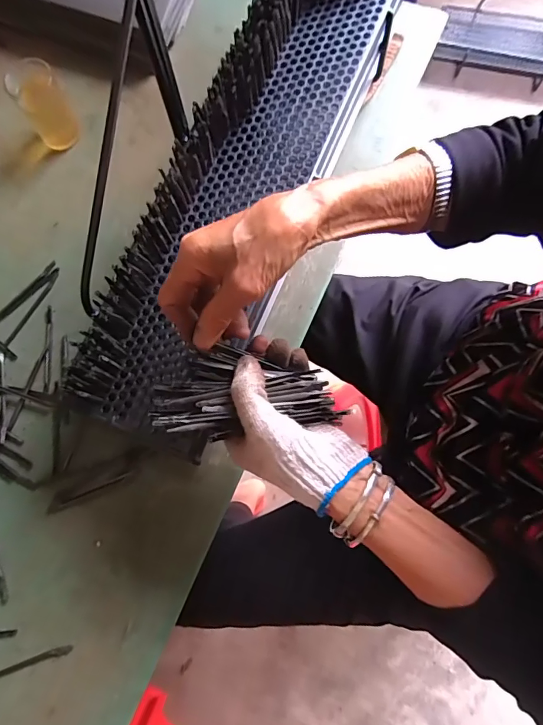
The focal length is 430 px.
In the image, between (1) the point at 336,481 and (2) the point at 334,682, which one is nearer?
(1) the point at 336,481

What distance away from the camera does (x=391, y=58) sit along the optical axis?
0.576 m

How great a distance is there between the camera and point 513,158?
0.338 meters

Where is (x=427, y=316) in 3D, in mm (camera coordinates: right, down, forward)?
(178, -51, 514)

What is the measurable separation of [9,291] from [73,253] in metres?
0.090

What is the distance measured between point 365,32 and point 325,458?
1.489 ft

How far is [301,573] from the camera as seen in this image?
50.2 centimetres

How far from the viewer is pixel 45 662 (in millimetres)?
408

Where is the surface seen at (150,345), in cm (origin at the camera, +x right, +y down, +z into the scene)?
(-11.6, -1.5, 40.2)

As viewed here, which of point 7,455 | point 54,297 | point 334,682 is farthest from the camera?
point 334,682

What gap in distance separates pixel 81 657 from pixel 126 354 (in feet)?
1.016

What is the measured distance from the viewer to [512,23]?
1.332 m

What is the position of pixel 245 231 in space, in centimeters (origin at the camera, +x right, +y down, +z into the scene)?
(-1.9, -8.7, 29.4)

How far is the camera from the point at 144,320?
0.411m

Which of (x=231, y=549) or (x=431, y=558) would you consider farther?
(x=231, y=549)

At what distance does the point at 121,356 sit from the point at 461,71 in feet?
4.530

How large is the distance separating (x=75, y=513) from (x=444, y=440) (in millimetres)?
382

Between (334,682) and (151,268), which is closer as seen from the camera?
(151,268)

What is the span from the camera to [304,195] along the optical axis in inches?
11.87

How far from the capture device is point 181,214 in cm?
43.0

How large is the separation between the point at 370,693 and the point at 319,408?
892 millimetres

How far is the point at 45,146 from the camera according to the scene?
574 millimetres

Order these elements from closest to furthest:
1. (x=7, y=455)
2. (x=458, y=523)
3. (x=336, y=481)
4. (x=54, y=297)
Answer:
1. (x=336, y=481)
2. (x=458, y=523)
3. (x=7, y=455)
4. (x=54, y=297)
